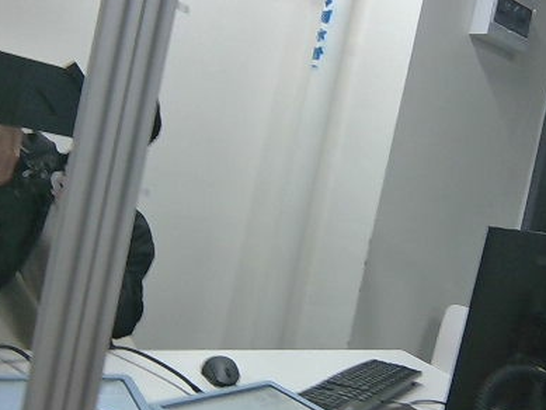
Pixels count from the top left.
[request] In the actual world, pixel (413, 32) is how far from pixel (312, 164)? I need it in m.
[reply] Approximately 0.65m
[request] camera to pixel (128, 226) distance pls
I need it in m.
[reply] Approximately 0.62m
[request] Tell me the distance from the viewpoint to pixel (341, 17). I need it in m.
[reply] Approximately 2.62m
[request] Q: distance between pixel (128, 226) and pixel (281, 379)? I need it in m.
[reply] Approximately 0.68m
